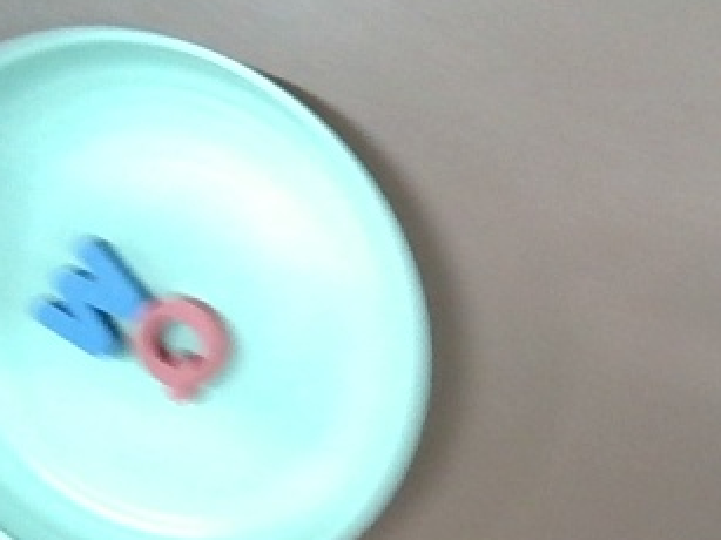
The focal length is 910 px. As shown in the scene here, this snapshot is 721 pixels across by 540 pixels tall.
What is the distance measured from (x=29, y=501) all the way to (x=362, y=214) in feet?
0.57

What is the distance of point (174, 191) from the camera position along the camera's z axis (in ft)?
1.11

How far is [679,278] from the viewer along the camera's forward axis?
0.30 meters

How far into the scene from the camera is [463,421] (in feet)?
1.09

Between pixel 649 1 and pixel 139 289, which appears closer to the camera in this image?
pixel 649 1

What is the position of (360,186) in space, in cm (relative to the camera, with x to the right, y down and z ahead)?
(0.1, -2.6, 29.8)

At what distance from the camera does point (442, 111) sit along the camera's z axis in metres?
0.32

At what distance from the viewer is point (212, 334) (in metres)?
0.34

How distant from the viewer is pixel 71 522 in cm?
36.1

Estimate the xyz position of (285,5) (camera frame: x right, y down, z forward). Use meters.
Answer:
(-0.023, -0.086, 0.323)

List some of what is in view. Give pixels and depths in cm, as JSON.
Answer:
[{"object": "pink letter", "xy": [182, 343], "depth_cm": 34.6}, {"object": "blue letter", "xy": [83, 294], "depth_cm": 34.6}, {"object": "mint green plate", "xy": [182, 142], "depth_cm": 33.5}]

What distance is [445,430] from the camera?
33.3 cm

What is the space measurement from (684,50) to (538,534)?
0.18 m

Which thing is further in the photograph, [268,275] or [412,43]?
[268,275]

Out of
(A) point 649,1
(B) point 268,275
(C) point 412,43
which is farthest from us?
(B) point 268,275

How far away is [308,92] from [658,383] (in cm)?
15.8

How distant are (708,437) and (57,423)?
24.6 centimetres

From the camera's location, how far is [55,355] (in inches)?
14.23
